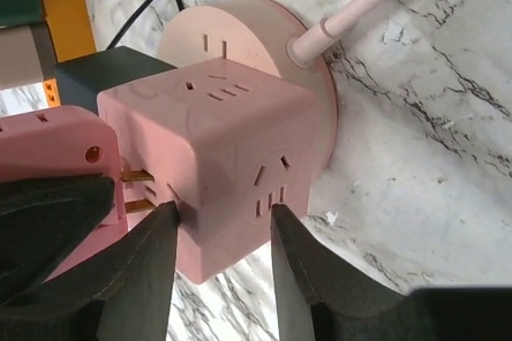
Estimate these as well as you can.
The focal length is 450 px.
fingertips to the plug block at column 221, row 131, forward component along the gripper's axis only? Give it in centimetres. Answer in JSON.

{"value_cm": 1.5}

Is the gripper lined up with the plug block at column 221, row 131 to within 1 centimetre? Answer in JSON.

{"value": false}

